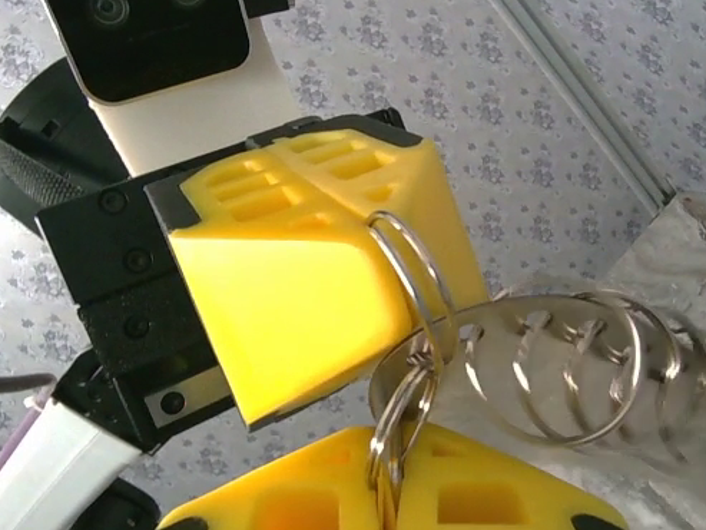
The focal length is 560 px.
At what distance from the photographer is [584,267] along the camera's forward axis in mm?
888

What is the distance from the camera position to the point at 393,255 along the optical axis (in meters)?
0.073

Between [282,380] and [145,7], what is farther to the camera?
[145,7]

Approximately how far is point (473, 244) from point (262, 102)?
0.718 metres

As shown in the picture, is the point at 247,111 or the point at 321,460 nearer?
the point at 321,460

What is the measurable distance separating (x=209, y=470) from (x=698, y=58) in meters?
0.815

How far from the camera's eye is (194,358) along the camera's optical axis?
150mm

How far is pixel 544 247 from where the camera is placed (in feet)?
2.836

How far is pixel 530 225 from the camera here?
851 mm

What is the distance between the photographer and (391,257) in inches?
2.88

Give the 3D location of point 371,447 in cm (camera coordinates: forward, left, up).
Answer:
(8.0, -0.3, -2.6)

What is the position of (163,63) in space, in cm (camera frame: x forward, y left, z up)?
(13.5, 4.6, 4.9)

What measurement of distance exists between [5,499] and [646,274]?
75.1 centimetres

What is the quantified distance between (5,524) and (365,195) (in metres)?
0.385

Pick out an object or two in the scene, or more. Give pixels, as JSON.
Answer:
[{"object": "keyring", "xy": [411, 288]}]

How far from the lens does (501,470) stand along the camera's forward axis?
0.074 meters

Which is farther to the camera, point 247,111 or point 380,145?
point 247,111

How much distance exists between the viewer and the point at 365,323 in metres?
0.076
